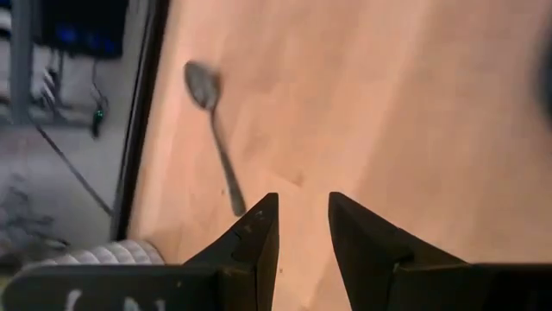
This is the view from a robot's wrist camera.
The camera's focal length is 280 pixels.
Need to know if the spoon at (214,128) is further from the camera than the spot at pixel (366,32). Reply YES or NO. YES.
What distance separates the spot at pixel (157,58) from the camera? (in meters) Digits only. 0.352
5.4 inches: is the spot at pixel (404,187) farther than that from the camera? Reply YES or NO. YES.
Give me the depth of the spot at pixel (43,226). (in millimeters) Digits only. 3167
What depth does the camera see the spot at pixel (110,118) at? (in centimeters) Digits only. 212.9
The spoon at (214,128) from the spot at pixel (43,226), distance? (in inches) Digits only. 156.4
